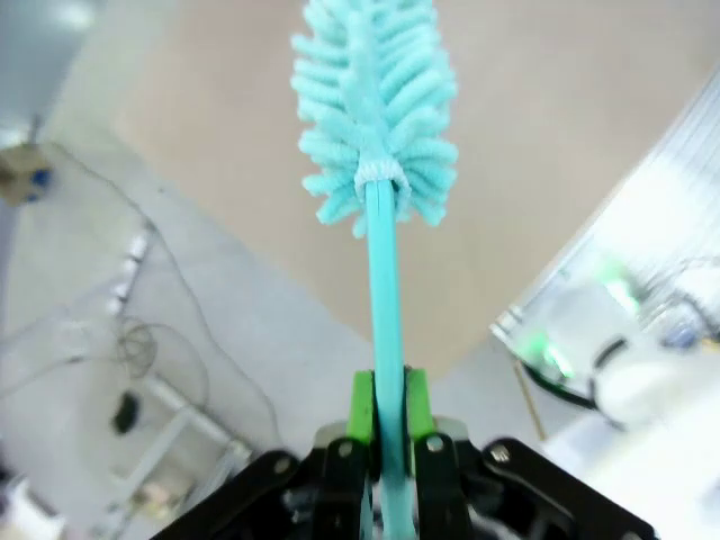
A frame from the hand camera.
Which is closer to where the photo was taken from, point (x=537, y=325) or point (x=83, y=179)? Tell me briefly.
Point (x=537, y=325), I think.

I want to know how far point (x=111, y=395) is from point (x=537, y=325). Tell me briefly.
That's roughly 208 cm.

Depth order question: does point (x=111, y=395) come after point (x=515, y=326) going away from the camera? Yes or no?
Yes.

